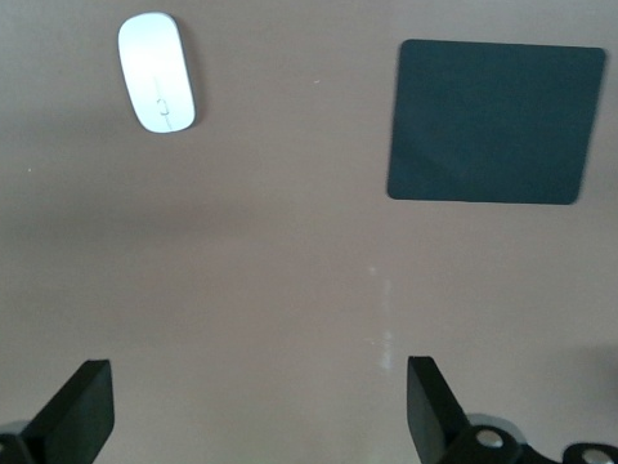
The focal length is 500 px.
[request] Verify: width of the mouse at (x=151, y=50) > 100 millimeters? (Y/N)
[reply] N
